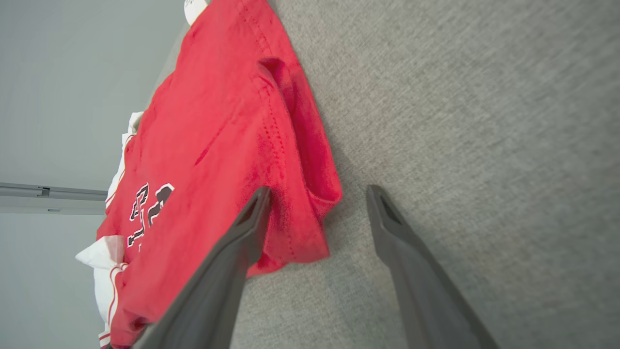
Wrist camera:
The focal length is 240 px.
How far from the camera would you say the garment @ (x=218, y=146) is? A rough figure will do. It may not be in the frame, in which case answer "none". 151 millimeters.
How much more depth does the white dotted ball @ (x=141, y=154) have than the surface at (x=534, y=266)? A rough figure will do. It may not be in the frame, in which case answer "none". none
